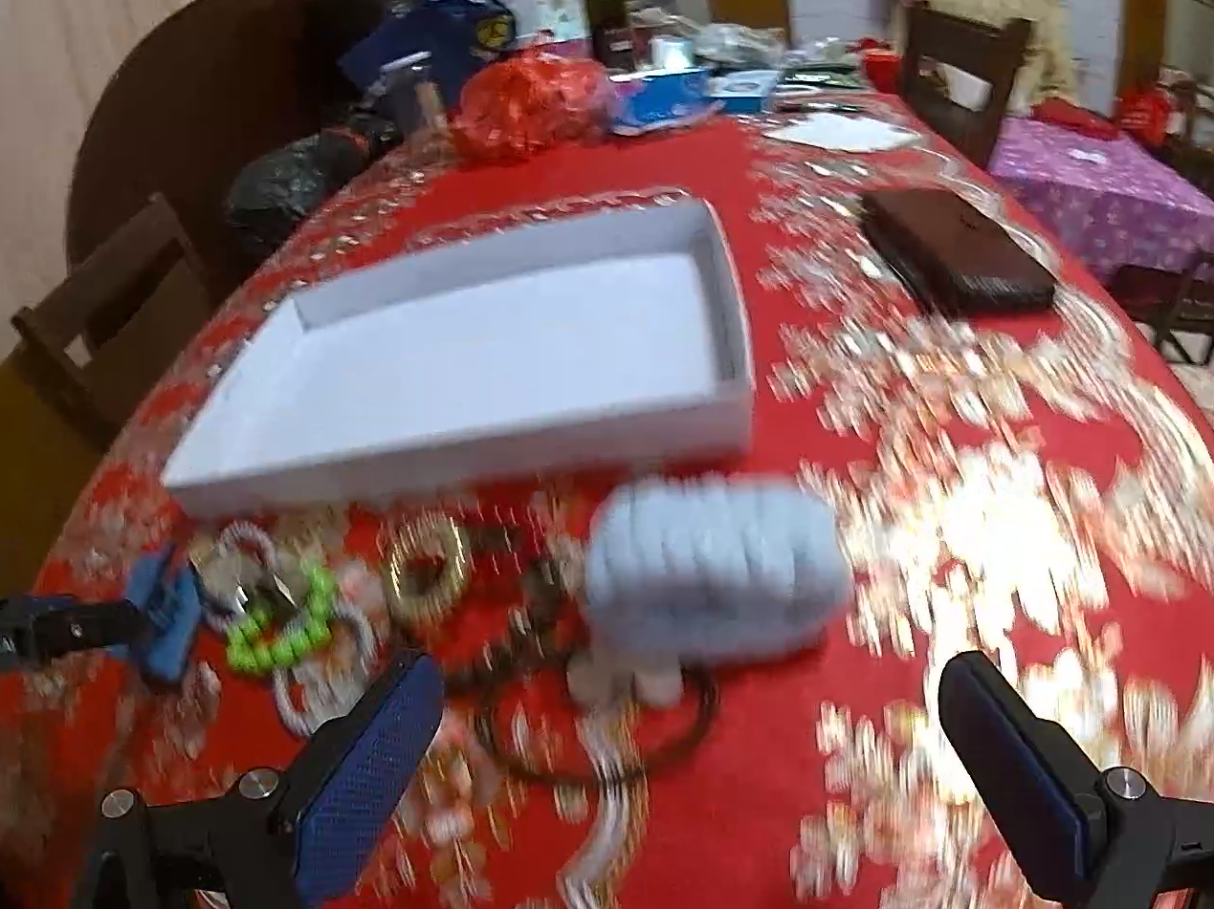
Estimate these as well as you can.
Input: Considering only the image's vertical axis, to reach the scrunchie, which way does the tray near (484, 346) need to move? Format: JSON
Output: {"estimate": "down"}
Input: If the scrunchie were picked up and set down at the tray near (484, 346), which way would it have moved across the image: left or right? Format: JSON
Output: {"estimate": "left"}
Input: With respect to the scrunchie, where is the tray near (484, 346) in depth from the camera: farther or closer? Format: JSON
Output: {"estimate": "farther"}
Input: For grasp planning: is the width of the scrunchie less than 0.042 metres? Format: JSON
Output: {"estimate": false}
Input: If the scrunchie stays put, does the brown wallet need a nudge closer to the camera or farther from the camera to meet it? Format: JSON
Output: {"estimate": "closer"}
